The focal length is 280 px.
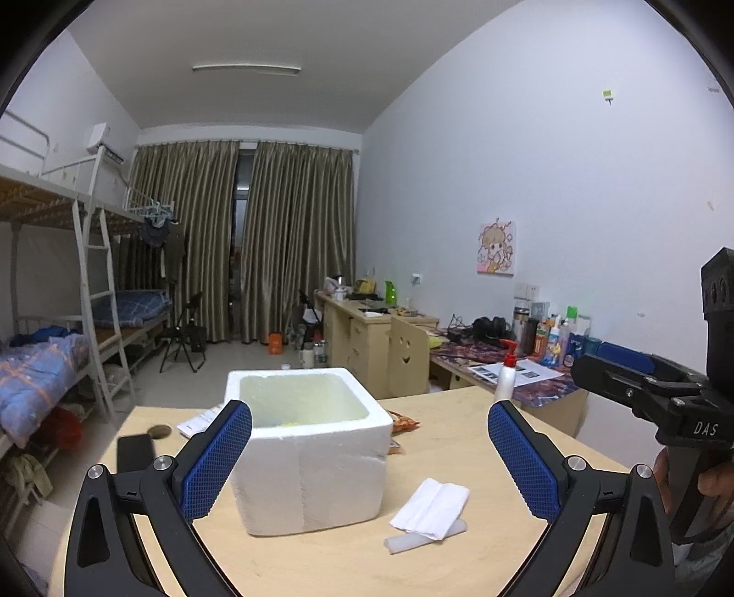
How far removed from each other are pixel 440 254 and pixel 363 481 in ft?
6.22

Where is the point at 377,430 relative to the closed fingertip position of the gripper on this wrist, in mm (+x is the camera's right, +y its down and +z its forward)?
(9, 78, 143)

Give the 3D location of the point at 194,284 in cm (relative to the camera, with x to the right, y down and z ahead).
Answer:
(-221.1, -44.3, 308.3)

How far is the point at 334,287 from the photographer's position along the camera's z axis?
2.99 metres

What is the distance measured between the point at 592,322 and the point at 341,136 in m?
3.85

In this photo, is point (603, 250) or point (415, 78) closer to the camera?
point (603, 250)

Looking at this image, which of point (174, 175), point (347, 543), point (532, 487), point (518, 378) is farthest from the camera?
point (174, 175)

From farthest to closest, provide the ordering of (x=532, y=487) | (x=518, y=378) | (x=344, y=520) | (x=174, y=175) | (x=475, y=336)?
(x=174, y=175) → (x=475, y=336) → (x=518, y=378) → (x=344, y=520) → (x=532, y=487)

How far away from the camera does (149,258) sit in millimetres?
2759

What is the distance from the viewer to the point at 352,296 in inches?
113.22

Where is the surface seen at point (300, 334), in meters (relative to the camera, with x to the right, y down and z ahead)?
(-0.806, 0.174, 3.277)

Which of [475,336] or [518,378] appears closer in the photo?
[518,378]

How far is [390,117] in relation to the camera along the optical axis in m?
2.67

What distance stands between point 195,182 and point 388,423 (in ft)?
12.68

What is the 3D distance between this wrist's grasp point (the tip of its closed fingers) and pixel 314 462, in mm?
169

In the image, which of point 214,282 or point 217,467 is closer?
point 217,467

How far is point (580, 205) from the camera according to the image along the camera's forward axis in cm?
92.1

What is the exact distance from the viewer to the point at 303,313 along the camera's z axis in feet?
10.59

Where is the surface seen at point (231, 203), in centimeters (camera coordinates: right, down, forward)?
(-174.9, -148.7, 308.6)

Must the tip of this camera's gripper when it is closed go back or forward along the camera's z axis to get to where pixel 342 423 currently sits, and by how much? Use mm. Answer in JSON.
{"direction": "forward", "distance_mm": 138}

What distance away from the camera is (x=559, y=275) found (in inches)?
42.46

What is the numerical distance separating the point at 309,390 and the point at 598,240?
1231 mm

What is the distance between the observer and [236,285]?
345.5cm

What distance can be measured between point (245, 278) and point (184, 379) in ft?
5.18

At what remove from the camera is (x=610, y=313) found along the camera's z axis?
83.6 centimetres

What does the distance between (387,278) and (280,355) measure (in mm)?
1501

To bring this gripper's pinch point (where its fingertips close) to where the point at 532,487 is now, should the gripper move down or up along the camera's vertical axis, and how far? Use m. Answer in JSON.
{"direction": "down", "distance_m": 0.018}
